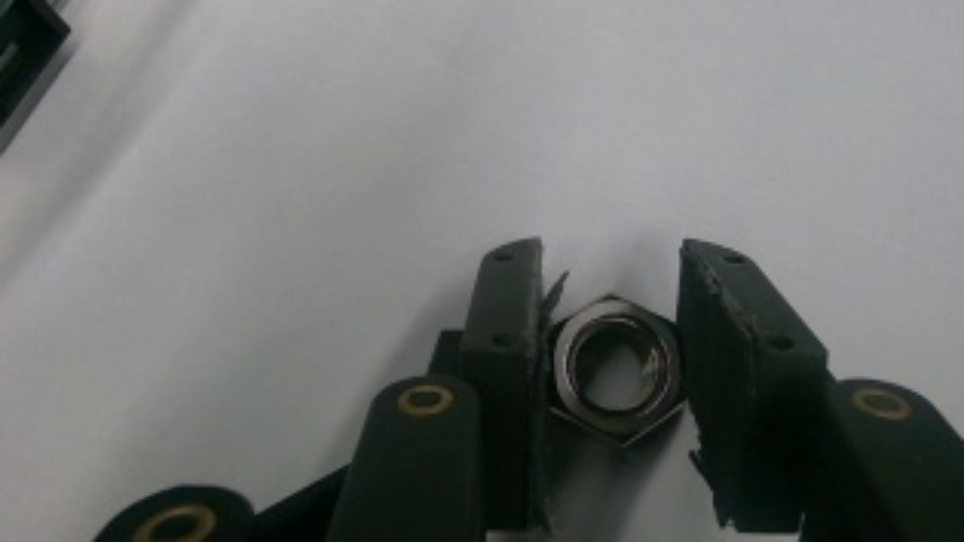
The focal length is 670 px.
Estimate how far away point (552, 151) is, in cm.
12.4
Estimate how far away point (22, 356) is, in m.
0.104
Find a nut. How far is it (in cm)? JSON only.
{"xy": [613, 323], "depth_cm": 9.5}
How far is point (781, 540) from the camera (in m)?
0.110
